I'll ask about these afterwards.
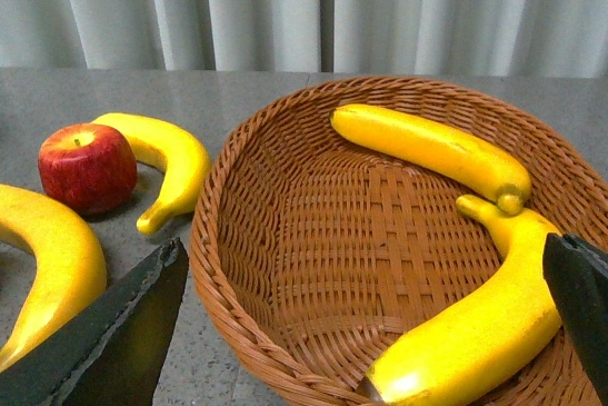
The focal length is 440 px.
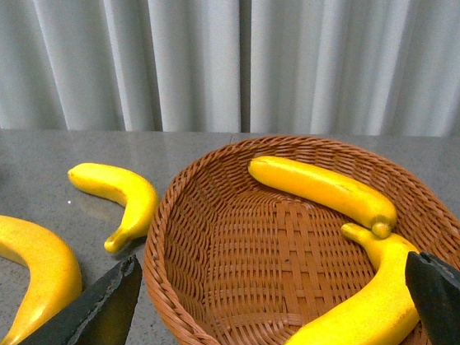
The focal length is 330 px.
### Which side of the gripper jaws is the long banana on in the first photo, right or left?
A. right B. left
B. left

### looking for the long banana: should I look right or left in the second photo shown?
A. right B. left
A. right

